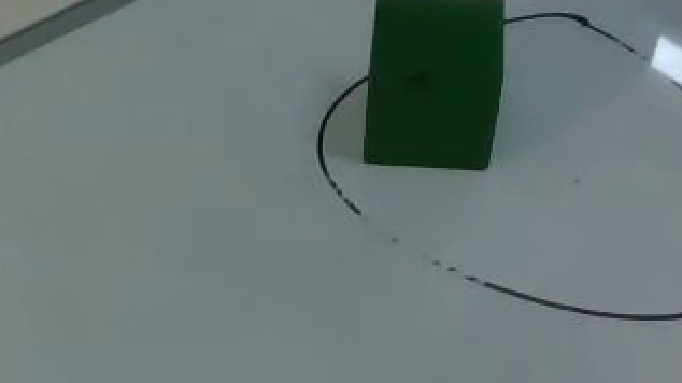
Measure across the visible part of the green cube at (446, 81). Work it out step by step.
Physical size: about 4.9 cm
Edge pixels: (370, 77), (501, 85)
Size in the image = sqrt((501 - 370)^2 + (85 - 77)^2) = 131 px
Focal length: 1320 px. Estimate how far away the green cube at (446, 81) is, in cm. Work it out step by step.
Distance from the camera = focal length * physical size / size in the image = 1320 * 4.9 / 131 = 49.4 cm
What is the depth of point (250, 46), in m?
0.594
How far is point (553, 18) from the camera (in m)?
0.592
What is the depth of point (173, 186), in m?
0.539
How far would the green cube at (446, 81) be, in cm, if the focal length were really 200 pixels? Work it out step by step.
Distance from the camera = focal length * physical size / size in the image = 200 * 4.9 / 131 = 7.5 cm
